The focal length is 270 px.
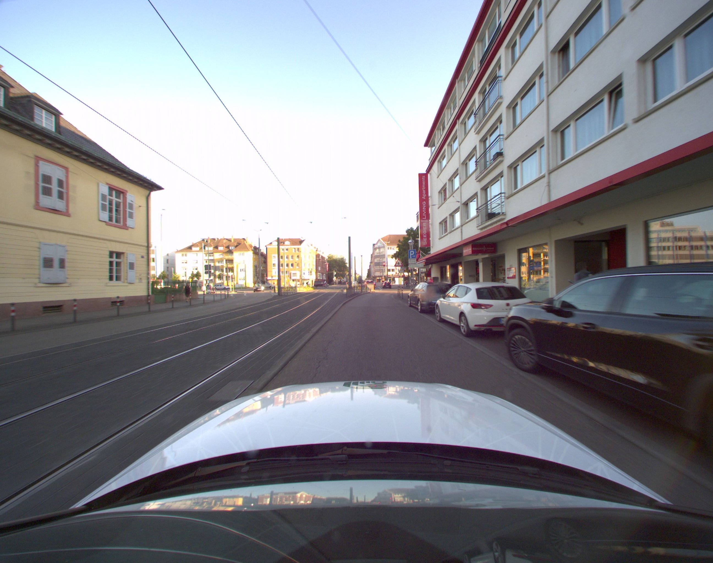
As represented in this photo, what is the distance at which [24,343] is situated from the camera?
7562mm

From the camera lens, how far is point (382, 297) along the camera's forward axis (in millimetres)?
25814

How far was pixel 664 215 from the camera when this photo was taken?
6095mm

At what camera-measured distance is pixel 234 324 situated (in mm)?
9378

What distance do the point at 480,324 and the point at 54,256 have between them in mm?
20259

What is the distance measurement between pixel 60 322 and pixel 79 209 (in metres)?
7.56

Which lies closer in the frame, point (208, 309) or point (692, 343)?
point (692, 343)

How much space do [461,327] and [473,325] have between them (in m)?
0.42

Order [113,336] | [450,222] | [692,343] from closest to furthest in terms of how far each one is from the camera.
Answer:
1. [692,343]
2. [113,336]
3. [450,222]

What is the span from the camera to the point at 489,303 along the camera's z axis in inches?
262

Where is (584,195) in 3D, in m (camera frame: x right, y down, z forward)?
(5.25, -1.97, 6.30)

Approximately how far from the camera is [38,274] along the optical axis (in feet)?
43.3

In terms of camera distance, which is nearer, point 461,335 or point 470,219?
point 461,335

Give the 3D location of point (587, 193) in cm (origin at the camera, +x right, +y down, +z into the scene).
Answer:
(522, -197, 615)

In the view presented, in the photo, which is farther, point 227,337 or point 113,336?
point 113,336

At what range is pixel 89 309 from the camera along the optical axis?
615 inches

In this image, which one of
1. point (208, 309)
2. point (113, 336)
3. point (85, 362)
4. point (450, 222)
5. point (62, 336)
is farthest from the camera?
point (450, 222)

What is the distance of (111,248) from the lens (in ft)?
55.9

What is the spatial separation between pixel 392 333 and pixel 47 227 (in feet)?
60.0

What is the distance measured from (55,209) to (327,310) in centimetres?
1507

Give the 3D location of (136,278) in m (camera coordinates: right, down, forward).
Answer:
(-15.91, -0.11, 18.88)

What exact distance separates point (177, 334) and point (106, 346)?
5.42 feet

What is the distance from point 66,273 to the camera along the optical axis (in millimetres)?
14436
